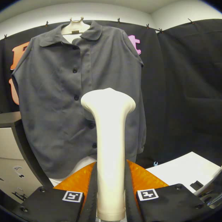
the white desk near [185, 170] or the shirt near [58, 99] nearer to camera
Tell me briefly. The shirt.
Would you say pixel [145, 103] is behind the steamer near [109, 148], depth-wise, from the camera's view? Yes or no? yes
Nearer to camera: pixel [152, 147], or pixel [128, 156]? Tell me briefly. It looks like pixel [128, 156] is nearer.
